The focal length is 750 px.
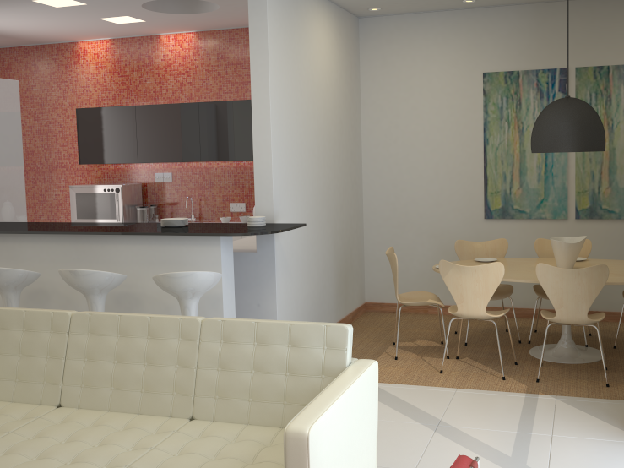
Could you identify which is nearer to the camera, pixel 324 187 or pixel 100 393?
pixel 100 393

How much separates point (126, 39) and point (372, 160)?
11.0ft

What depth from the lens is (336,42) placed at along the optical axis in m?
7.24

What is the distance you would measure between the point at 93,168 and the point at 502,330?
17.4 feet

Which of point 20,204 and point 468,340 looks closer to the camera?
point 468,340

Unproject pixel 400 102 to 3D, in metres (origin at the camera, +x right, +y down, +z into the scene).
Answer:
(0.94, -1.40, 7.89)

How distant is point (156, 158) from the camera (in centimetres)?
857

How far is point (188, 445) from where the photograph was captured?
3423 mm

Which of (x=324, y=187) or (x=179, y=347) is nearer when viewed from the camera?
(x=179, y=347)

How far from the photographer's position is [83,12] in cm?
742

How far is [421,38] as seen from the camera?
25.4 feet

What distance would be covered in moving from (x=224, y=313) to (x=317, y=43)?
2.74m

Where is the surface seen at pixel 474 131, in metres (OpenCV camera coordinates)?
(1.68, -1.06, 7.66)

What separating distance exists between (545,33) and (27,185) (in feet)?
21.5

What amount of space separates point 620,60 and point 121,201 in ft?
18.2

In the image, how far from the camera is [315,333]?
3596 mm

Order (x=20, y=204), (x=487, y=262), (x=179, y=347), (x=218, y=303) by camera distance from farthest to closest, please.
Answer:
(x=20, y=204), (x=487, y=262), (x=218, y=303), (x=179, y=347)

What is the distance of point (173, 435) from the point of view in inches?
139

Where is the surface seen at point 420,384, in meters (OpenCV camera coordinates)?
(0.81, 1.13, 5.61)

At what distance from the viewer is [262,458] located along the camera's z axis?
326 cm

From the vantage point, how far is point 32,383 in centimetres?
409

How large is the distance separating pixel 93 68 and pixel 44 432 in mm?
6373

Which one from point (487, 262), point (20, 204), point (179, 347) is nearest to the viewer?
point (179, 347)
